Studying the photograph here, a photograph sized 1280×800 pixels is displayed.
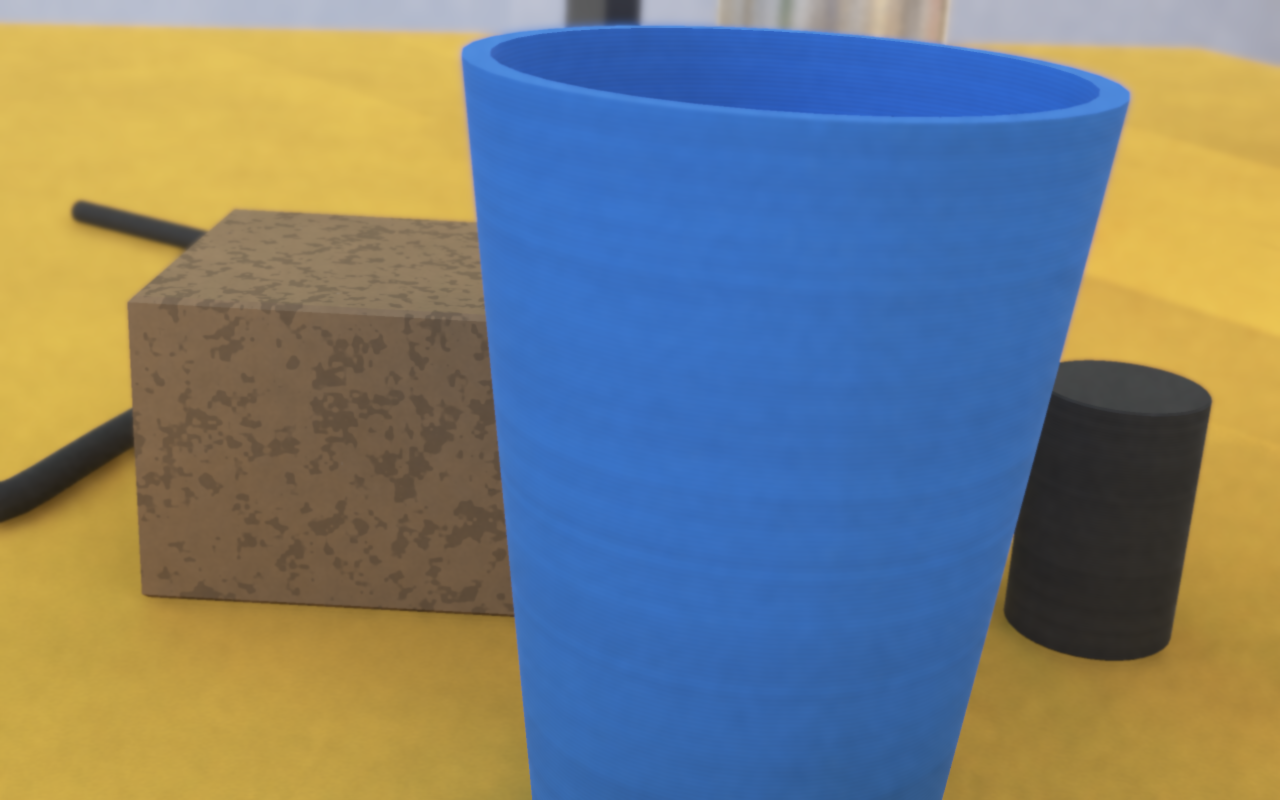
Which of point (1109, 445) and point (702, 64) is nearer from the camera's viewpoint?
point (702, 64)

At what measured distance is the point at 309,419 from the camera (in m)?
0.24

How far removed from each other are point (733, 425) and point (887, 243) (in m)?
0.02

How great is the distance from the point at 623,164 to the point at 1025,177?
0.04 metres

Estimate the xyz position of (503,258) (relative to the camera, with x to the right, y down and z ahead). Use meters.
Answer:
(-0.014, -0.014, 0.163)

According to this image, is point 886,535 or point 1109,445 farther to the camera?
point 1109,445

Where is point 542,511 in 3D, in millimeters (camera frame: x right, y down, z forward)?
(-10, 11, 169)

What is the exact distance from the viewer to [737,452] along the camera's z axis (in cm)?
15.3

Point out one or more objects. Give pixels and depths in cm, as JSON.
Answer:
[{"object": "cylinder", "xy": [1108, 511], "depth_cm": 23.7}]

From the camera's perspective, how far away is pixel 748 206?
14.3 cm

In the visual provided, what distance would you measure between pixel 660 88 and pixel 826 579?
0.230 ft

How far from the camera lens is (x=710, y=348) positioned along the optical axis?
0.491 feet

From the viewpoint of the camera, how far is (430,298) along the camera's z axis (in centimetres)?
23.9

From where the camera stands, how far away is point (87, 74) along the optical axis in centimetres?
71.8

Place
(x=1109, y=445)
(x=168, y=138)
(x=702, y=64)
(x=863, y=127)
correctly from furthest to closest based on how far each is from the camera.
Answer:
(x=168, y=138)
(x=1109, y=445)
(x=702, y=64)
(x=863, y=127)

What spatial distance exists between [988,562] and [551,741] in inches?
2.03

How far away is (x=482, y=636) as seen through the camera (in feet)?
0.79

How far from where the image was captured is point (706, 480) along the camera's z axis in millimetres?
155
